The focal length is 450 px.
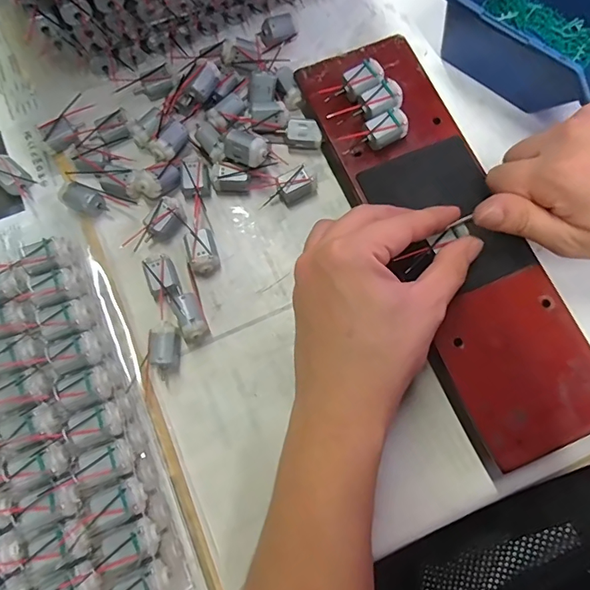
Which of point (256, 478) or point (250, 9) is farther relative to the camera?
point (250, 9)

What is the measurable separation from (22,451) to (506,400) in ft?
0.90

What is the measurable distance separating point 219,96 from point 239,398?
21.9cm

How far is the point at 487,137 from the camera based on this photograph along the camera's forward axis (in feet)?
1.09

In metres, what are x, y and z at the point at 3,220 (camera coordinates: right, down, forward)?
(-0.209, -0.053, 0.320)

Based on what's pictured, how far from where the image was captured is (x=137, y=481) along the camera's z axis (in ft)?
0.81

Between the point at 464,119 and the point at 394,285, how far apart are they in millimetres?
189

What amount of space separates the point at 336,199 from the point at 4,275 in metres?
0.22

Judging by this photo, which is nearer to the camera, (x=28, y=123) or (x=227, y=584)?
(x=227, y=584)

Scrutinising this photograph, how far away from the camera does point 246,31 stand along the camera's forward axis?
1.194ft

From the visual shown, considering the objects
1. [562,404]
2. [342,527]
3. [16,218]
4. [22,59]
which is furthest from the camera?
[22,59]

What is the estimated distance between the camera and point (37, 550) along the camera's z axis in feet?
0.77

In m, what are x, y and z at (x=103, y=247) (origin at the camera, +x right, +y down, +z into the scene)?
(-0.134, -0.033, 0.313)

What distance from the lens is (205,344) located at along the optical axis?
29.7 cm

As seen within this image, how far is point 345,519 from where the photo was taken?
20.6 centimetres

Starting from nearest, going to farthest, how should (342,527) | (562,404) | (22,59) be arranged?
1. (342,527)
2. (562,404)
3. (22,59)

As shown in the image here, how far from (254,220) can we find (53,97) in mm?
189

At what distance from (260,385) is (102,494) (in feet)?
0.35

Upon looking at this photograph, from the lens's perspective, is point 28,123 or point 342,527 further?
point 28,123

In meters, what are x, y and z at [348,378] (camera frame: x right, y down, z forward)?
(0.025, 0.040, 0.214)

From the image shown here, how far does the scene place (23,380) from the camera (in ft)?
0.84

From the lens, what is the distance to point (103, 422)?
25.2cm

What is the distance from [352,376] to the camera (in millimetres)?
213
